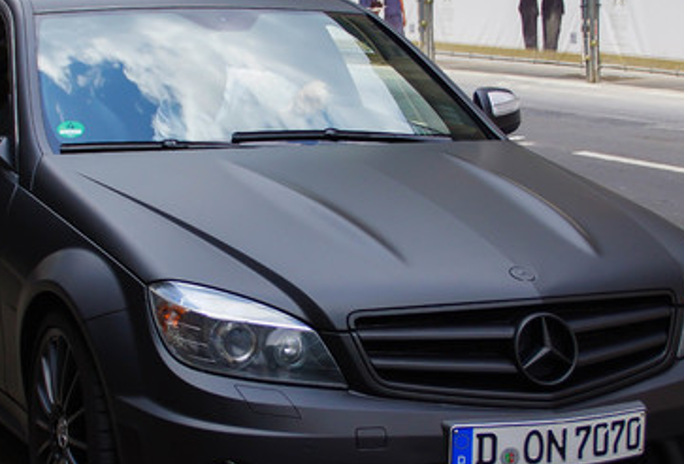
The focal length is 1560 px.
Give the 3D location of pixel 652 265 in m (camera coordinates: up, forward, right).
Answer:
(-0.09, 4.12, 0.81)

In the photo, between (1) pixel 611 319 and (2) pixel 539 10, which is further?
(2) pixel 539 10

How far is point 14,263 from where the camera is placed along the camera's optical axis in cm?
449

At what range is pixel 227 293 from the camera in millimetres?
3765

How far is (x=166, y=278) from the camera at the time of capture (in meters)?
3.82

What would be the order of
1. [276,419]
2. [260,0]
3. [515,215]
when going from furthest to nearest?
[260,0]
[515,215]
[276,419]

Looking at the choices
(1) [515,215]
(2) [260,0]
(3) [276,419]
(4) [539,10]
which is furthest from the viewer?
(4) [539,10]

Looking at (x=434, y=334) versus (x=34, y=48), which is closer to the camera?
(x=434, y=334)

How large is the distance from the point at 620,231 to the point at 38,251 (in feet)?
5.29

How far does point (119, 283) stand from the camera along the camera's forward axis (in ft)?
12.9

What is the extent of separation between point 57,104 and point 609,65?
48.8ft

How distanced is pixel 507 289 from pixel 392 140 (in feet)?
4.35

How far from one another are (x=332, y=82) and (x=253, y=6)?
1.52 ft

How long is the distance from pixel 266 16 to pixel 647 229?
170 centimetres

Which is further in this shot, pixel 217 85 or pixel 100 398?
pixel 217 85

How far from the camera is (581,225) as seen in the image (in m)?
4.29

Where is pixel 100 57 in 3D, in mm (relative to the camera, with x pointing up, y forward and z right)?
(558, 5006, -772)

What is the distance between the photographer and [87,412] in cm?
397

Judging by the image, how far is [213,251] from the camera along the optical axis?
3917 mm

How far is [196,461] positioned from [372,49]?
230 cm

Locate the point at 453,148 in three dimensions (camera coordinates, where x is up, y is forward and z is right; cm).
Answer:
(27, 506, 36)

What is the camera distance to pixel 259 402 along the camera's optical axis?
3631 millimetres

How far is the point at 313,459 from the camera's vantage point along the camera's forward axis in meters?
3.63
